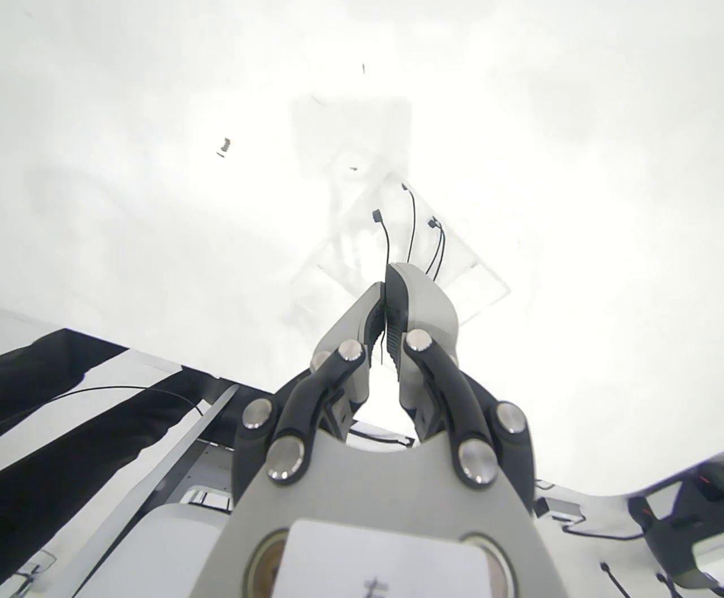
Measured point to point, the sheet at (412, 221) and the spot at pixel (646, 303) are 18.0 cm apart.
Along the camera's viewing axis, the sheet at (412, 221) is 16.4 cm out.
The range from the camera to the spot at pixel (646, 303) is 18.2 cm.
